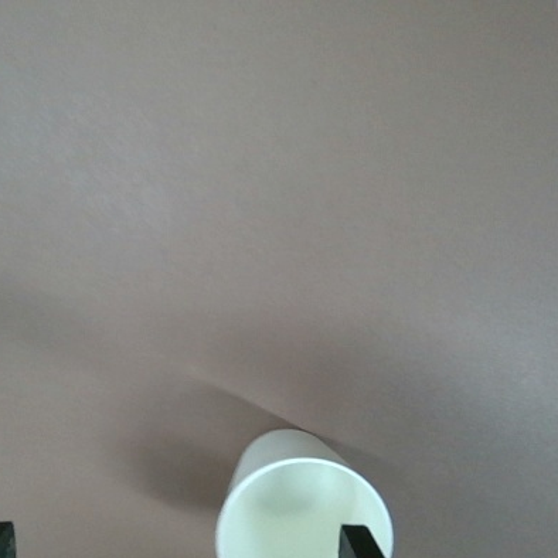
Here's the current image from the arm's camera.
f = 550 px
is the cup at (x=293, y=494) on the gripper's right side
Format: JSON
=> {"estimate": true}
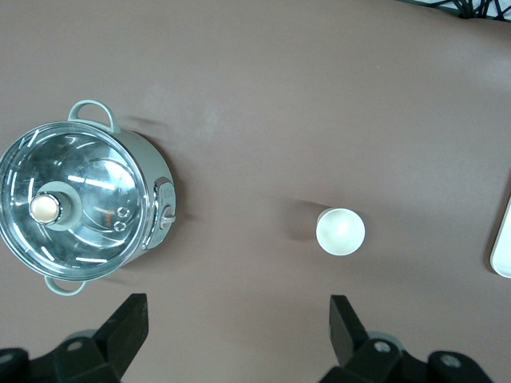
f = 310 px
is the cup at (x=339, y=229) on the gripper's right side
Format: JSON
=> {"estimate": true}
